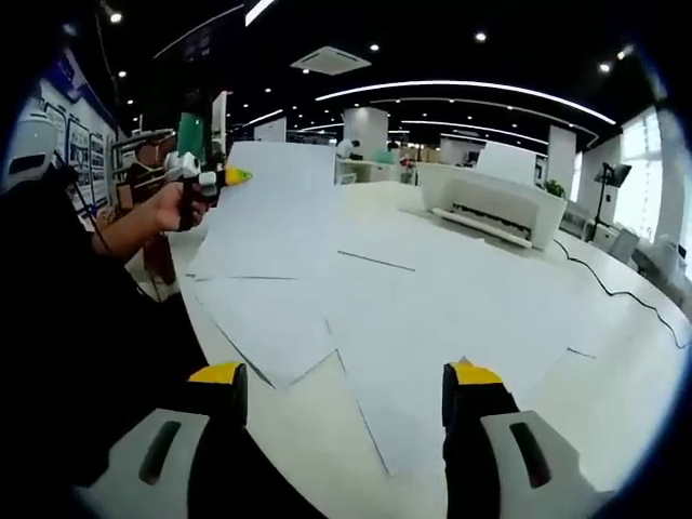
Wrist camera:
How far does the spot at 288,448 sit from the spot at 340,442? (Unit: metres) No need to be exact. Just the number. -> 0.03
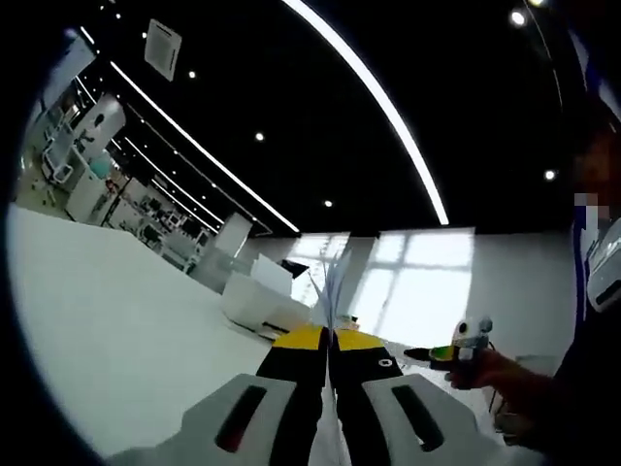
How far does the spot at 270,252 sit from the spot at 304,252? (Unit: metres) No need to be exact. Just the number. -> 1.50
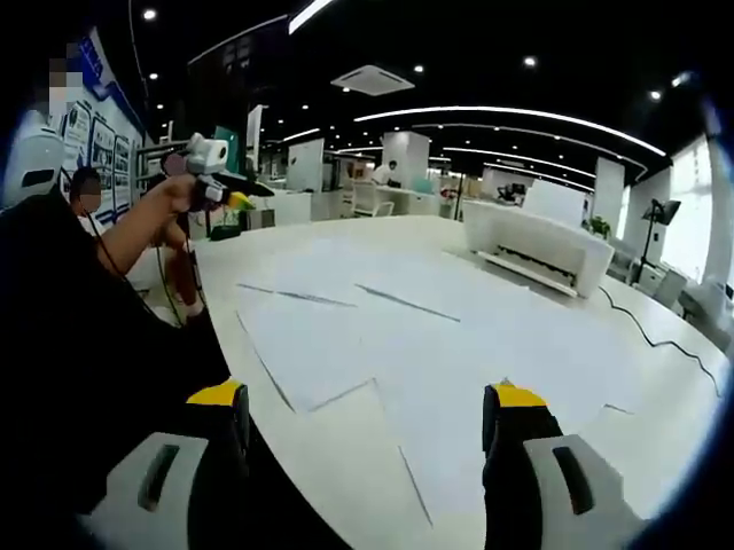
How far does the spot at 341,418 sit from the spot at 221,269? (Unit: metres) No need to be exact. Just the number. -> 0.37
